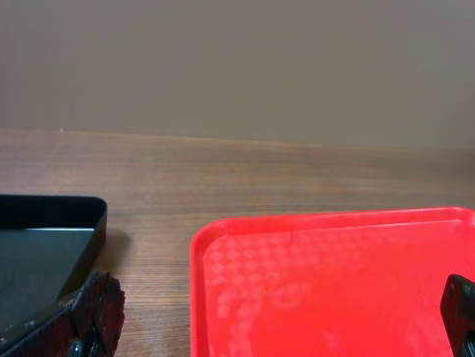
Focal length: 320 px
### Side offset from my fingertips to the tray at <318, 284> in centimeters? Just the number. Use signs: + is right.
+3.6

### How far does the hand need to go straight ahead to be even with the tray at <318, 284> in centimeters? Just the number.
17.1

